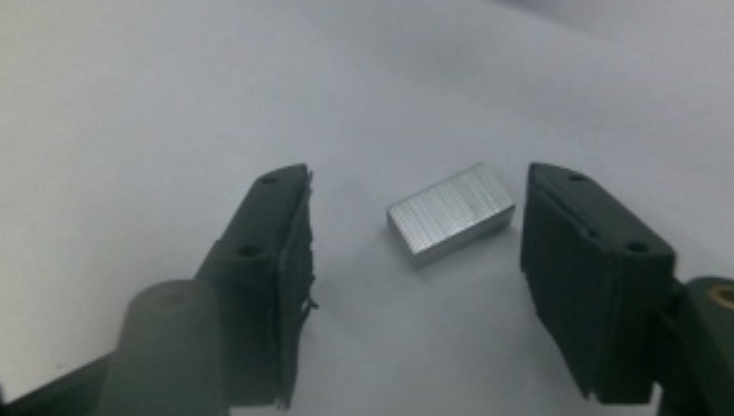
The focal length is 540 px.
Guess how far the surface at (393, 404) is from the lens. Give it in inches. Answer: 4.0 in
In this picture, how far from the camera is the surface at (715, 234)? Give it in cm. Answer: 11.2 cm
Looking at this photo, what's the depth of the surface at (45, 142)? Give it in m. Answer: 0.138 m
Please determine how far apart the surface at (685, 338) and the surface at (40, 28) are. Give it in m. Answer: 0.180 m
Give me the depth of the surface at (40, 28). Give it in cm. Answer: 15.9 cm
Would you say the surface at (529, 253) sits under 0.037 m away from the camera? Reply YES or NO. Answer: NO
